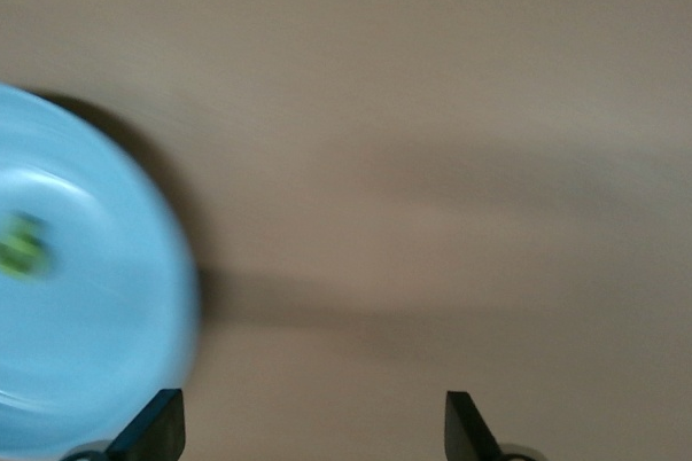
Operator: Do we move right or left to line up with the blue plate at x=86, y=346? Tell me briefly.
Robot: left
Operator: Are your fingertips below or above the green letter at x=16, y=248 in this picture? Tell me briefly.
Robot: In the picture, the fingertips are below the green letter at x=16, y=248.
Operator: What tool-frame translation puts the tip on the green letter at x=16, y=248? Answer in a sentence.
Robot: Move the gripper 16.0 cm left, 5.6 cm up and 7.1 cm forward.
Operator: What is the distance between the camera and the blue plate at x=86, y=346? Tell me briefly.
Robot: Looks like 24.3 cm.
